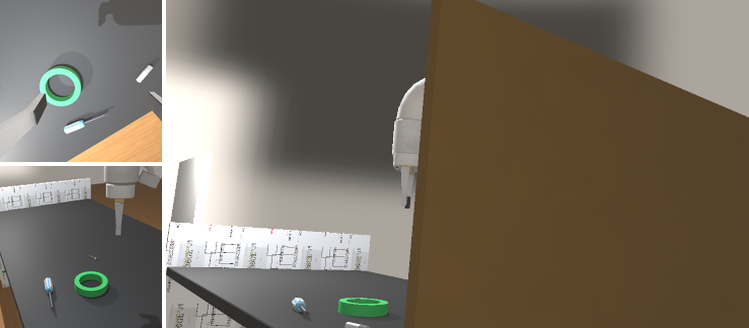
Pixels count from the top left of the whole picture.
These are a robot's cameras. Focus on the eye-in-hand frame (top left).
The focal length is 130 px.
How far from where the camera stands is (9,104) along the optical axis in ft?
1.240

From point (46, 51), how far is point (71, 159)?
128.8cm

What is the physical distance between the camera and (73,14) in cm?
29.7

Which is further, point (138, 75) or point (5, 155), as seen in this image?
point (5, 155)

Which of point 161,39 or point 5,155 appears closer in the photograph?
point 161,39

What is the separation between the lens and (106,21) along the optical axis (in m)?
0.302

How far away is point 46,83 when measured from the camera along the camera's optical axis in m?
0.330

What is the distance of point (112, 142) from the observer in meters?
1.219

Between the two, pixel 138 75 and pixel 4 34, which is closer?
pixel 4 34

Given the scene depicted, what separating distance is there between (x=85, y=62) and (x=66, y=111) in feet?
0.514

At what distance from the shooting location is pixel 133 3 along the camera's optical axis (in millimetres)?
289

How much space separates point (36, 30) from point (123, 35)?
8.23 inches

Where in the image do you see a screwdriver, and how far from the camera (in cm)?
[80,124], 37.8 cm

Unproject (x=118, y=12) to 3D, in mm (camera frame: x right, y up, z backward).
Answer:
(85, 156, -295)

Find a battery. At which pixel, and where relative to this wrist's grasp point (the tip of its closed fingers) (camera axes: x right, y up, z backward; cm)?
[144,73], offset (15.0, 3.3, -22.2)

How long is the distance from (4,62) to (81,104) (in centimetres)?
23.2

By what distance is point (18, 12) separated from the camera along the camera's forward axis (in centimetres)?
29.6

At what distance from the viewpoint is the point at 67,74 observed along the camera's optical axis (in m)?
0.321

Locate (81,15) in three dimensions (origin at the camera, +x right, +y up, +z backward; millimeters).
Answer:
(2, 150, -298)
